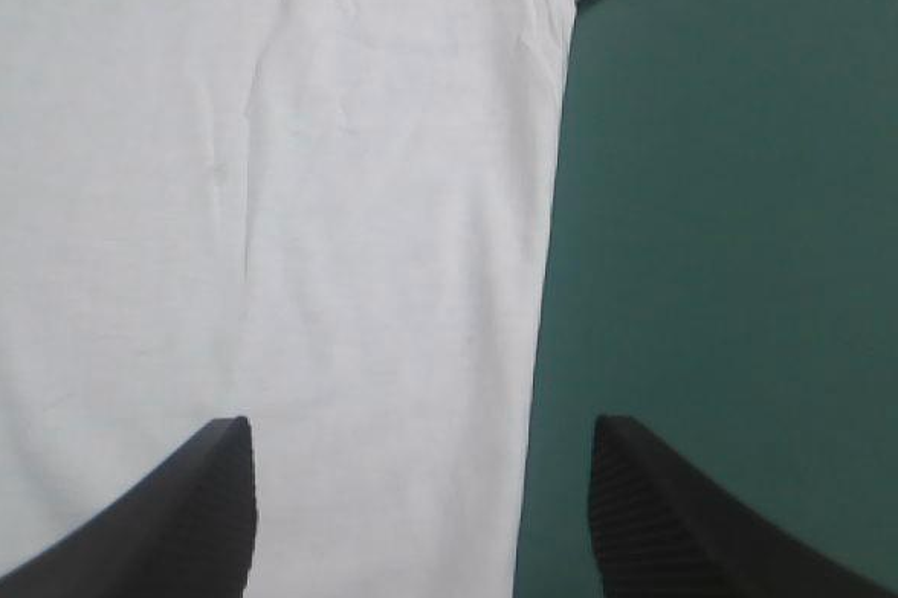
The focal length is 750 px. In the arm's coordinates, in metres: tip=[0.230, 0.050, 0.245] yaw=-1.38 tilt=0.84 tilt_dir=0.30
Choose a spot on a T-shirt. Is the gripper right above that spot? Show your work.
T-shirt: at (237, 177)
Going straight down, the gripper lands at: (463, 573)
Error right in the picture ≈ -0.101 m
Error up in the picture ≈ 0.171 m
Picture right, in the arm's axes = (cos(yaw), sin(yaw)) = (cos(-1.38), sin(-1.38)) = (0.190, -0.982)
Picture up, in the arm's axes = (-sin(yaw), cos(yaw)) = (0.982, 0.190)
Move = error right × picture right + error up × picture up = -0.101 × (0.190, -0.982) + 0.171 × (0.982, 0.190) = (0.149, 0.132) m
Target = tip + move = (0.230, 0.050) + (0.149, 0.132) = (0.379, 0.182) m
Length of the move = √(0.149² + 0.132²) = 0.199 m
Lined up (within 0.02 m)? 0.199 ≥ 0.02, so no
